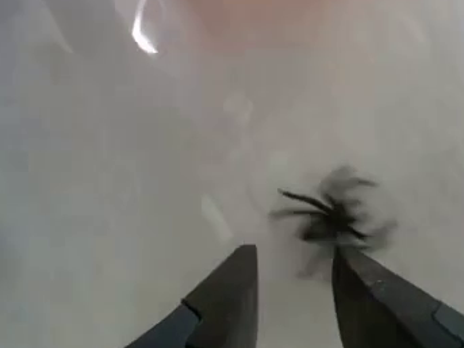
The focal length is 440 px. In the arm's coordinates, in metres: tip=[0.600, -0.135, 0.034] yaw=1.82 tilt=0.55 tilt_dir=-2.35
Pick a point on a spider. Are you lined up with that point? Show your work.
Spider: pixel (334, 220)
Where the gripper would land: (319, 268)
Offset right in the image ≈ 0.005 m
Offset up in the image ≈ 0.014 m
Image right, in the arm's axes = (cos(yaw), sin(yaw)) = (cos(1.82), sin(1.82)) = (-0.247, 0.969)
Image up, in the arm's axes = (-sin(yaw), cos(yaw)) = (-0.969, -0.247)
Move = offset right · image right + offset up · image up = 0.005 · (-0.247, 0.969) + 0.014 · (-0.969, -0.247) = (-0.015, 0.001) m
New position = tip + move = (0.600, -0.135) + (-0.015, 0.001) = (0.585, -0.134) m
Length of the move = √((-0.015)² + 0.001²) = 0.015 m
Lined up (within 0.02 m)? 0.015 < 0.02, so yes
